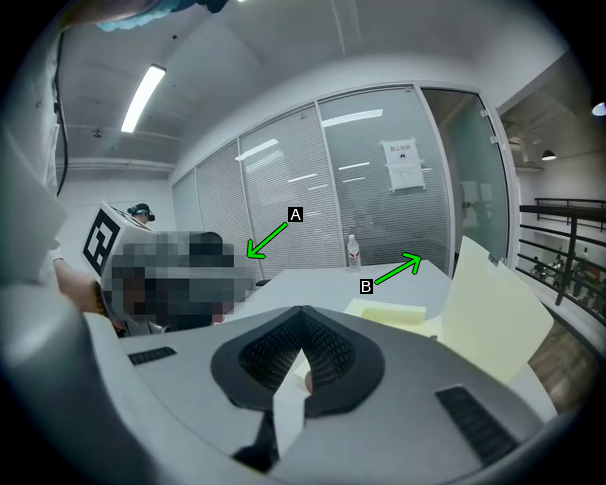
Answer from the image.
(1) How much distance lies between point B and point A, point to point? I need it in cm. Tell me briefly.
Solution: Approximately 189.7 centimetres.
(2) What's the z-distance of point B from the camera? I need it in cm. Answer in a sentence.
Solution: It's roughly 113.8 centimetres from the lens.
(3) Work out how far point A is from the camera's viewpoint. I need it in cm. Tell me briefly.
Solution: Roughly 176.9 centimetres from the viewpoint.
